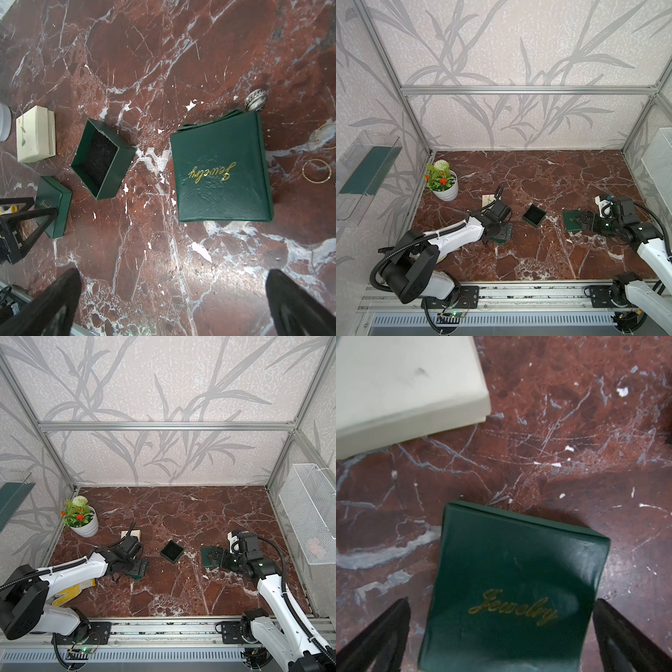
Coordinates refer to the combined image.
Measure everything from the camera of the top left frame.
Operator: lateral offset of the closed case near (223, 171) from the gripper fingers? Answer in a sentence.
Robot: The left/right displacement of the closed case near (223, 171) relative to the tool tip is 4.5 cm right.
Operator: what's the forward distance to the closed case near (223, 171) from the fingertips along the gripper's axis
Answer in a sentence.
Robot: Only counting the approach direction, the closed case near (223, 171) is forward of the fingertip plane by 8.5 cm.
Operator: Need the vertical delta between the gripper's pointing axis and the closed case near (223, 171) in end-effector coordinates. Answer in a sentence.
Robot: For the arm to point straight at the closed case near (223, 171), its up/down shift in the gripper's own frame is 1.1 cm up.
